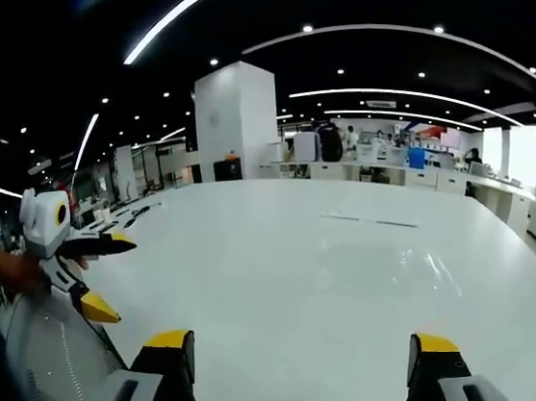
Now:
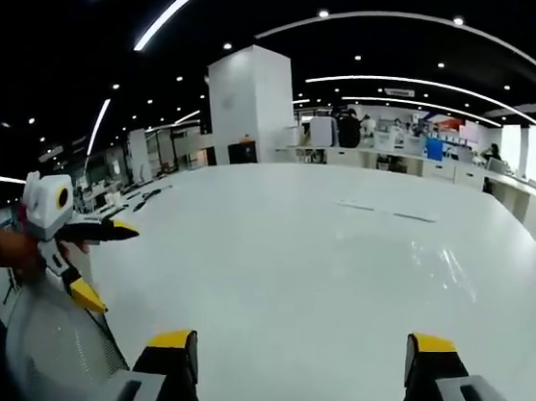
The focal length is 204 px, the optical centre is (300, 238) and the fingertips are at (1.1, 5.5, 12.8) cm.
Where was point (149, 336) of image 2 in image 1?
[146, 339]
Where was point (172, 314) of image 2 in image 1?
[169, 323]
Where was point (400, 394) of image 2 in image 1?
[401, 396]
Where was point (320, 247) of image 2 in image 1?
[310, 256]
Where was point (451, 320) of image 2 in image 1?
[441, 317]
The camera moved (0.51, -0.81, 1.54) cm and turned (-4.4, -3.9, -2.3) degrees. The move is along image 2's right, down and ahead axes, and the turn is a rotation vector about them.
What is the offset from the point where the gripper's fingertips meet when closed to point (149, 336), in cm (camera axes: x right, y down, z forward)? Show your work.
Same point in image 1: (146, 339)
Lens distortion: too large to triangulate
Depth ≈ 19.2 cm
Right of the camera ≈ -20.1 cm
Down from the camera ≈ 13.1 cm
From the fingertips = (right, down, depth) − fingertips = (-20.1, 13.1, 19.2) − (1.1, 5.5, 12.8) = (-21.2, 7.6, 6.4) cm
Between the fingers? no
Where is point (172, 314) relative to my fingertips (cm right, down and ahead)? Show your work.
Same point in image 1: (169, 323)
Lens distortion: too large to triangulate
Depth ≈ 23.1 cm
Right of the camera ≈ -18.0 cm
Down from the camera ≈ 10.9 cm
From the fingertips = (right, down, depth) − fingertips = (-18.0, 10.9, 23.1) − (1.1, 5.5, 12.8) = (-19.1, 5.4, 10.3) cm
Between the fingers? no
